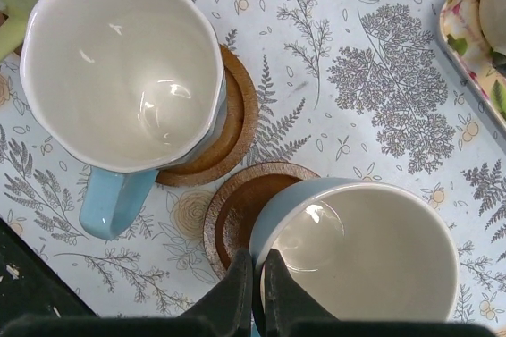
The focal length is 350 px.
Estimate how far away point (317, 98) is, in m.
0.27
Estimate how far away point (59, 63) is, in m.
0.15
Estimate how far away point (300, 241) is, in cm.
21.8
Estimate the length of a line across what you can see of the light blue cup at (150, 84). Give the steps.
Physical span ≈ 7.8 cm
Edge pixels: (47, 130), (221, 54)
Apparent span = √((221 − 47)² + (130 − 54)²) = 190 px
